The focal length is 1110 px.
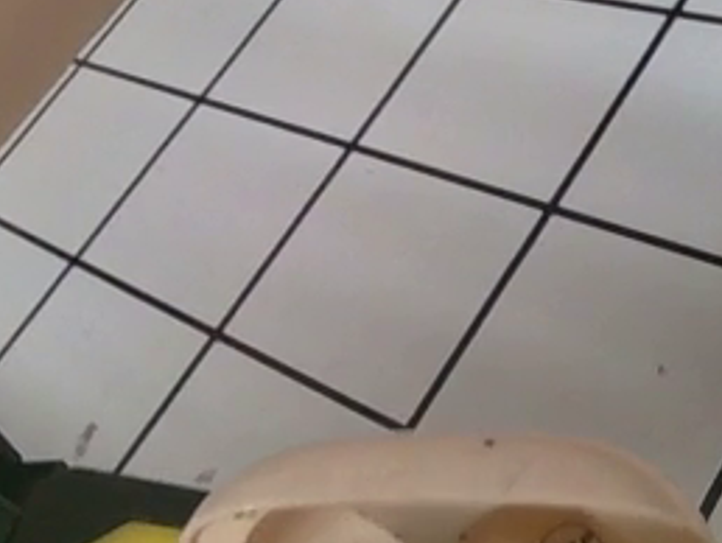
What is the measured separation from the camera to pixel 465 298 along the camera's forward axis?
410 mm

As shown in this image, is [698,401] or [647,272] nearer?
[698,401]

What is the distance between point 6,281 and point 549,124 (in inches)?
10.38

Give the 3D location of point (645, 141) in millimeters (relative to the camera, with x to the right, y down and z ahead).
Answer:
(105, -49, 417)

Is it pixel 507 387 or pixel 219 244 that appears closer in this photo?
pixel 507 387

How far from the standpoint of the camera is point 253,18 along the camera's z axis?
1.818 feet

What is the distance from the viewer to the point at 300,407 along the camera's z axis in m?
0.412

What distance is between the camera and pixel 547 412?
37.2 centimetres

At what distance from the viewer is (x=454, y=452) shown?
10.9 centimetres

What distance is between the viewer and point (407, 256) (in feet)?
1.417

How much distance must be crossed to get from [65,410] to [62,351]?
0.100 feet

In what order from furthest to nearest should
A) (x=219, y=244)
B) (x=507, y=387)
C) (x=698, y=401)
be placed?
(x=219, y=244) → (x=507, y=387) → (x=698, y=401)

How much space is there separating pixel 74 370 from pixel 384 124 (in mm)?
170

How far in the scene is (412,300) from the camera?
41.9cm

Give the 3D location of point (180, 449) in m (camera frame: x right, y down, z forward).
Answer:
(-0.070, 0.068, 0.423)

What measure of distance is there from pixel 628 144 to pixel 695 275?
64 mm

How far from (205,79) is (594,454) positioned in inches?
18.16

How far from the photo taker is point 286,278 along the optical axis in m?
0.450

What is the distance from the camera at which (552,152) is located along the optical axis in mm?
432

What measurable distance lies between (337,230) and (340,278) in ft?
0.080

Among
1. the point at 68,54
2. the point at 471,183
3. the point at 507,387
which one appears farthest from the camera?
the point at 68,54

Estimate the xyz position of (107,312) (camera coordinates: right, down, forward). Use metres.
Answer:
(-0.111, 0.018, 0.479)

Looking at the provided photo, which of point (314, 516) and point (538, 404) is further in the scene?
point (538, 404)
